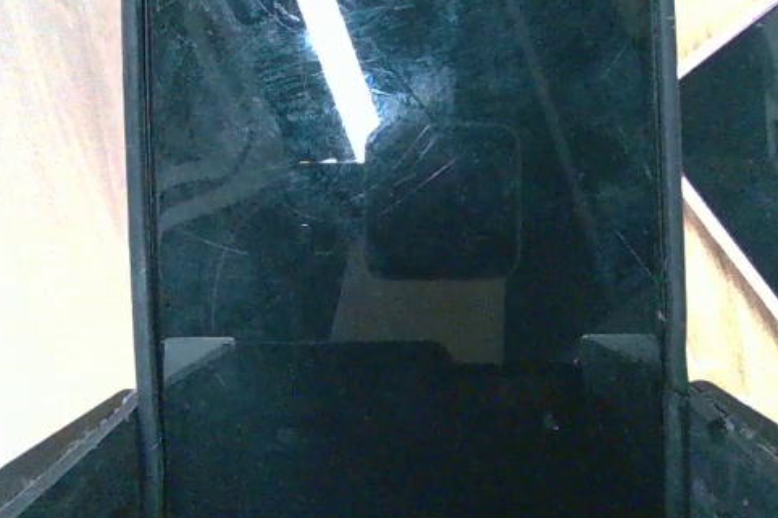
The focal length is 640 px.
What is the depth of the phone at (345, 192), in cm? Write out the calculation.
Real size ≈ 7.3 cm
Opposite edges: (132, 196), (679, 186)
Size in the image = sqrt((679 - 132)^2 + (196 - 186)^2) = 547 px
Depth = focal length * real size / size in the image = 640 * 7.3 / 547 = 8.5 cm
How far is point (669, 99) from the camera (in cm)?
8.5
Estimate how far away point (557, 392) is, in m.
0.09
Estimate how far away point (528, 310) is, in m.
0.09
